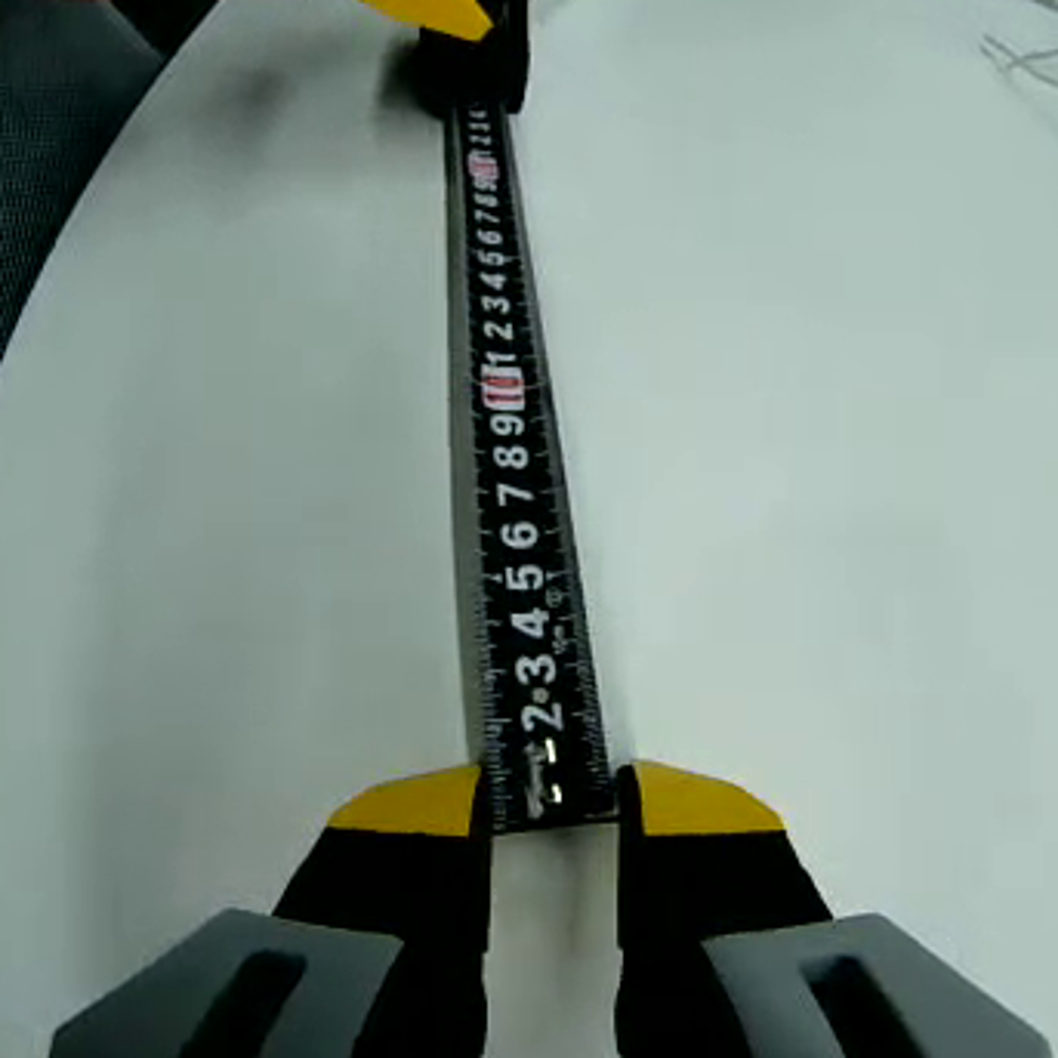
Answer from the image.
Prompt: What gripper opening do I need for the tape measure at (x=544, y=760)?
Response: approximately 2 centimeters

